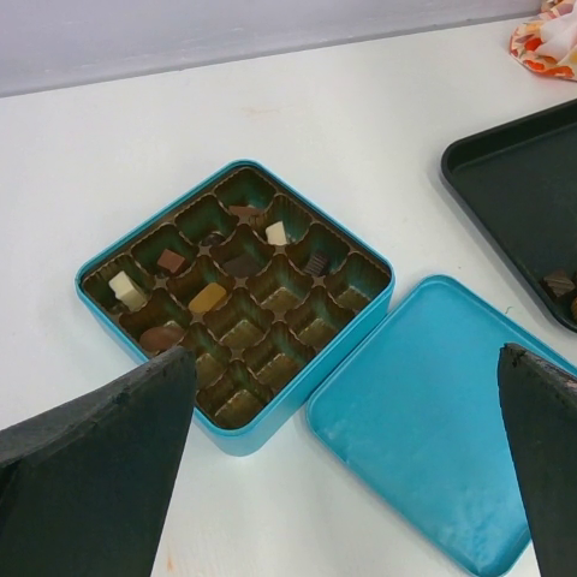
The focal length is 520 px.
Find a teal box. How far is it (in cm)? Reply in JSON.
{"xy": [307, 289], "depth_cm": 42.4}
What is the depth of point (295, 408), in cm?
39.3
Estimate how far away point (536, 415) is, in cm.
11.7
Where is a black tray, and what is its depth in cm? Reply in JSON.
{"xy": [529, 171], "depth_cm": 54.9}
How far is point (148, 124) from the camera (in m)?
0.544
